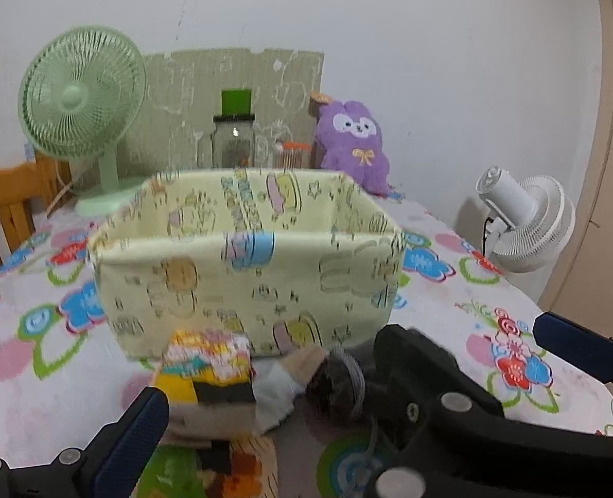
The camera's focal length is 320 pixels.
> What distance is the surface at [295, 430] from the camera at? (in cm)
It's 16.7 cm away.
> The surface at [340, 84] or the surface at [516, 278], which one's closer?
The surface at [340, 84] is nearer.
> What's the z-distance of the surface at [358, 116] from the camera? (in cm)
Around 60.8 cm.
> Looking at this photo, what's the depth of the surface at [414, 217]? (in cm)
Around 51.2 cm.
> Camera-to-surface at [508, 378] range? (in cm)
The depth is 20.9 cm.
